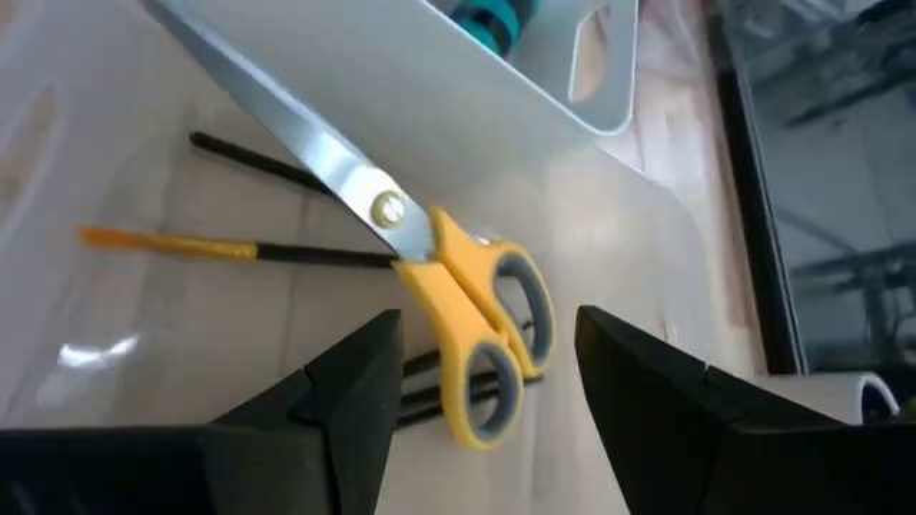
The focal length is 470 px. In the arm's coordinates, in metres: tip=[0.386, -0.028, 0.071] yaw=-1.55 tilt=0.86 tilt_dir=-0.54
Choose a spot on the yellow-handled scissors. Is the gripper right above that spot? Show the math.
Yellow-handled scissors: pixel (444, 293)
Spot straight below the gripper: (368, 365)
Error right in the picture ≈ 0.010 m
Error up in the picture ≈ 0.020 m
Picture right, in the arm's axes = (cos(yaw), sin(yaw)) = (cos(-1.55), sin(-1.55)) = (0.021, -1.000)
Picture up, in the arm's axes = (-sin(yaw), cos(yaw)) = (1.000, 0.021)
Move = error right × picture right + error up × picture up = 0.010 × (0.021, -1.000) + 0.020 × (1.000, 0.021) = (0.020, -0.010) m
New position = tip + move = (0.386, -0.028) + (0.020, -0.010) = (0.406, -0.038) m
Distance to move = √(0.020² + (-0.010)²) = 0.022 m
Lined up (within 0.02 m)? 0.022 ≥ 0.02, so no
